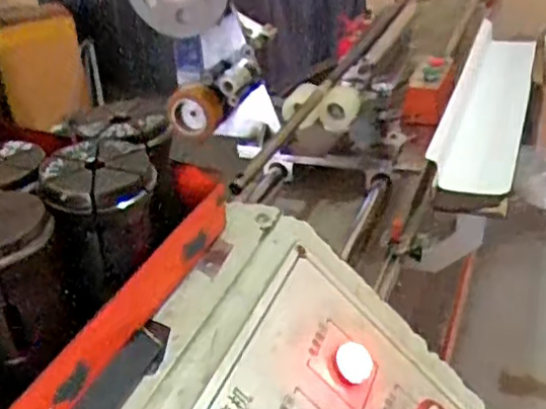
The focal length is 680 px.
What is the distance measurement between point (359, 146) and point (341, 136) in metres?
0.071

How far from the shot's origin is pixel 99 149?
0.442 metres

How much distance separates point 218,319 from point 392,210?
3.981 feet

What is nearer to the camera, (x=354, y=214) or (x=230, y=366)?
(x=230, y=366)

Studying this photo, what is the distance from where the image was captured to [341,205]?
5.557 feet

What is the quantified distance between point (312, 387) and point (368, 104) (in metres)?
1.167

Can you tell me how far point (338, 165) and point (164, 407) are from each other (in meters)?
1.217

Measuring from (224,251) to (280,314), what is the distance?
6.8 centimetres

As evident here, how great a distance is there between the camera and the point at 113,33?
1643 millimetres

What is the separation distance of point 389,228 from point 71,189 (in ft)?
4.351

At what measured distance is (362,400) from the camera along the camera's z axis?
1.617 feet

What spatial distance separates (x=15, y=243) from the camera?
36.4 cm

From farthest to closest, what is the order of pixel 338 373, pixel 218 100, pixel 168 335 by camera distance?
pixel 218 100 → pixel 338 373 → pixel 168 335

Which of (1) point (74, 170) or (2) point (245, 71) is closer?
(1) point (74, 170)

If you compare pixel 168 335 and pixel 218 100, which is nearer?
pixel 168 335

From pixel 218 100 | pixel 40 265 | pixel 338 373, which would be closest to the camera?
pixel 40 265

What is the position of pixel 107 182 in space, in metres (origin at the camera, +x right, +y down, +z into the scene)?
(-0.100, -0.013, 0.406)

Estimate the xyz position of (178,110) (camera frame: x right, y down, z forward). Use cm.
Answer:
(-22.8, -22.7, 163.4)

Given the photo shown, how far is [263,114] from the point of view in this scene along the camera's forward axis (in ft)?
5.536

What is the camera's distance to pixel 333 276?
1.822ft

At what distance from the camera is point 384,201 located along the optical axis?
5.285 ft

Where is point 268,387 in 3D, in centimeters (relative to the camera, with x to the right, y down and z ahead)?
(-0.3, 12.0, 44.6)

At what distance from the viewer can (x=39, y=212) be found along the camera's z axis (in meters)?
0.388
